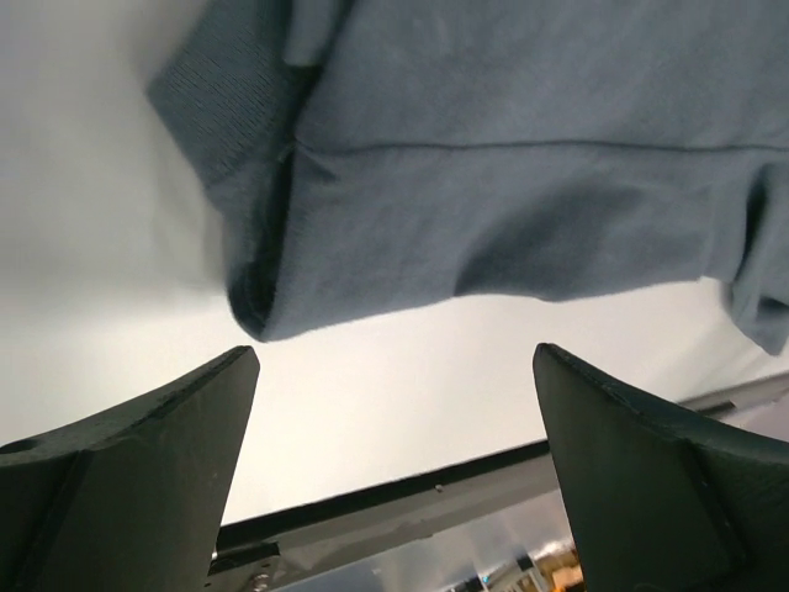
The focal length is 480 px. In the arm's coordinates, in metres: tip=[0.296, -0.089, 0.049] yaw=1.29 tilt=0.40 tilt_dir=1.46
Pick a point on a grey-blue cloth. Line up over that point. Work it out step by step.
Grey-blue cloth: pixel (551, 148)
Spot straight below the gripper: (367, 305)
Gap right in the picture ≈ 0.068 m
Gap up in the picture ≈ 0.038 m
Picture right, in the arm's axes = (cos(yaw), sin(yaw)) = (cos(1.29), sin(1.29)) = (0.277, 0.961)
Picture up, in the arm's axes = (-sin(yaw), cos(yaw)) = (-0.961, 0.277)
Move = gap right · picture right + gap up · picture up = 0.068 · (0.277, 0.961) + 0.038 · (-0.961, 0.277) = (-0.018, 0.076) m
Target = tip + move = (0.296, -0.089) + (-0.018, 0.076) = (0.278, -0.013) m
Length of the move = √((-0.018)² + 0.076²) = 0.078 m
Already lined up (within 0.02 m)? 0.078 ≥ 0.02, so no
